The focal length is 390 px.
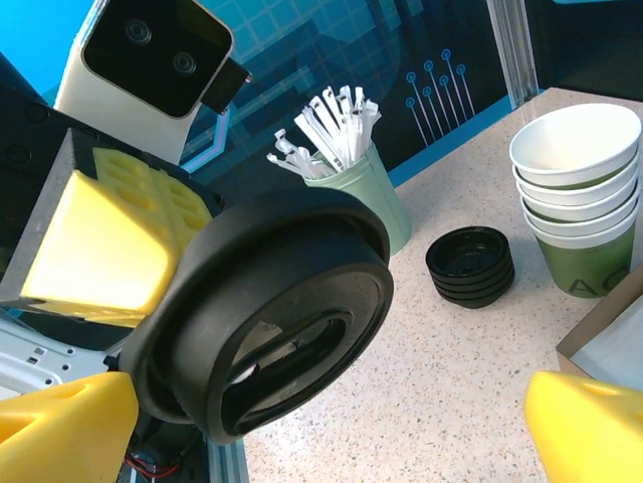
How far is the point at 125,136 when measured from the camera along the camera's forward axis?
0.159 m

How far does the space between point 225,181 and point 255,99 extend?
0.149 meters

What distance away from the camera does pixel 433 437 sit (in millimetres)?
366

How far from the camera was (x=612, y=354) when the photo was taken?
31.4 centimetres

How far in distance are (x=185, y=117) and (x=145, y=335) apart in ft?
0.343

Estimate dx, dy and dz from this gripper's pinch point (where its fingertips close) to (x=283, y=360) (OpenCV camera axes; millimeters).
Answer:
(-14, 1, 30)

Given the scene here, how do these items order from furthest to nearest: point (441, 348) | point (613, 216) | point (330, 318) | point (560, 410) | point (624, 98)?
point (624, 98) > point (441, 348) > point (613, 216) > point (330, 318) > point (560, 410)

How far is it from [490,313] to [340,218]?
1.244 feet

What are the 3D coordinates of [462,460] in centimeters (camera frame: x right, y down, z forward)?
(12.2, 18.7, 34.1)

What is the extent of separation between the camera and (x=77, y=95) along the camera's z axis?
0.146 meters

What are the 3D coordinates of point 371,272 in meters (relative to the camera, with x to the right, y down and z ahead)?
(0.013, 0.007, 0.106)

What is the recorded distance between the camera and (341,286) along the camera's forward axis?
10.4cm

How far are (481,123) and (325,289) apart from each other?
2.546 ft

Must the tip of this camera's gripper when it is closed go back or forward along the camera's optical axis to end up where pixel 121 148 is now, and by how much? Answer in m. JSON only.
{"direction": "forward", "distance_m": 0.053}

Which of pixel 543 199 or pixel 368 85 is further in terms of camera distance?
pixel 368 85

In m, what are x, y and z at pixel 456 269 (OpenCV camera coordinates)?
(0.153, 0.027, 0.451)

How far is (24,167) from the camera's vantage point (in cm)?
13.1

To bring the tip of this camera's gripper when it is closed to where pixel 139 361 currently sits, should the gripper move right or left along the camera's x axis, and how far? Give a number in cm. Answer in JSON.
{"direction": "left", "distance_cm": 4.5}

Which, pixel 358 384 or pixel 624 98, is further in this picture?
pixel 624 98

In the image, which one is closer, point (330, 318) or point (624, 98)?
point (330, 318)

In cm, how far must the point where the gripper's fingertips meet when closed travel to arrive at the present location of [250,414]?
3.9

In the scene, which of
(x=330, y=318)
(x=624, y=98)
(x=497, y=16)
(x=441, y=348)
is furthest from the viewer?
(x=497, y=16)

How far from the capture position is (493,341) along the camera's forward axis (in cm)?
40.6

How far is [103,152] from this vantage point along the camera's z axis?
0.399ft

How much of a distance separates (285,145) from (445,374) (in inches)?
13.90

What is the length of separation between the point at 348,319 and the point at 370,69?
0.642 metres

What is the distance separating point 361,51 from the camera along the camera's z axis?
0.652 m
